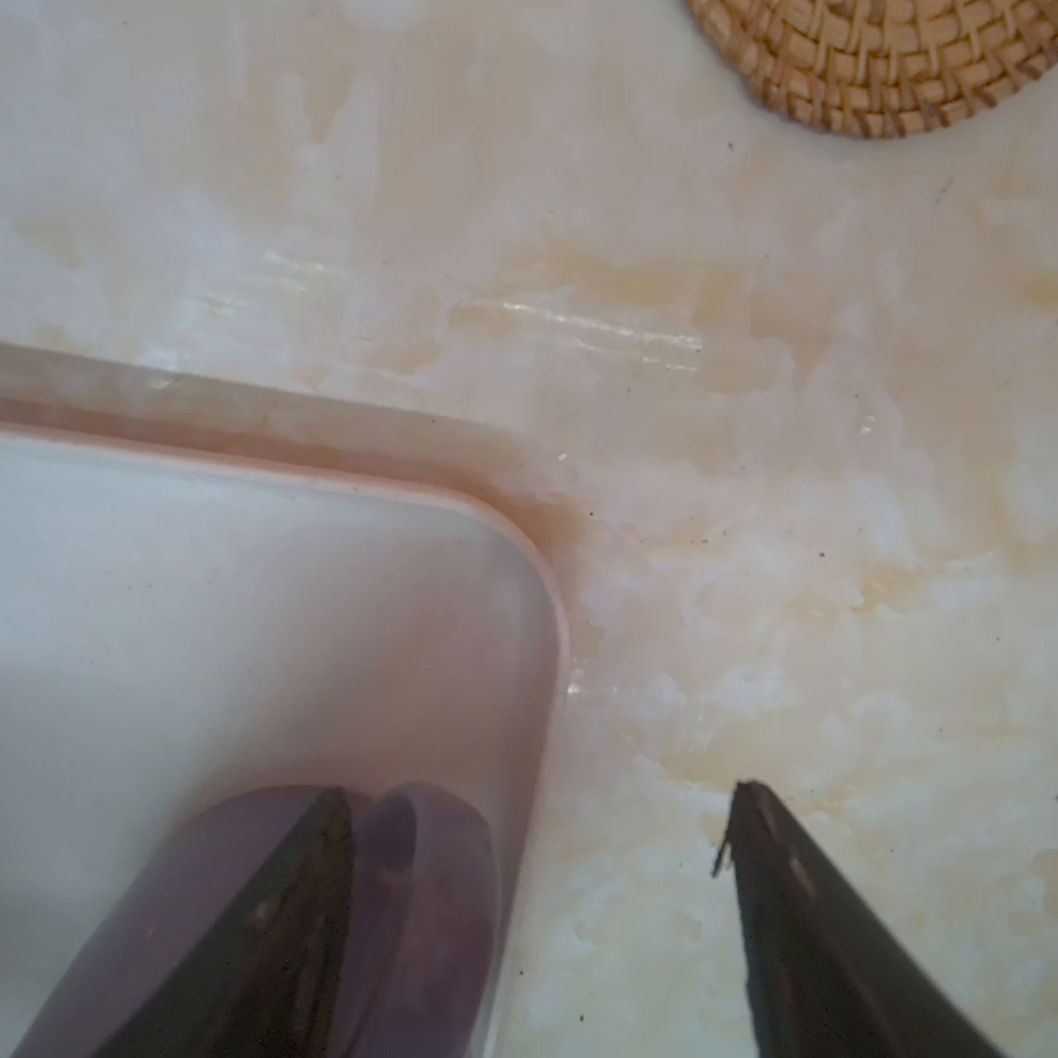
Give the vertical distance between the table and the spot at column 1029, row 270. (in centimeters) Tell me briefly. Relative to the table, the height of the spot at column 1029, row 270 is 0.0cm.
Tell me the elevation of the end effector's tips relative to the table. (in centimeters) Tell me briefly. To bring its tips level with the table, the hand must descend 5.8cm.
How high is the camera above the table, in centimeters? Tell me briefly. The camera is 13.6cm above the table.
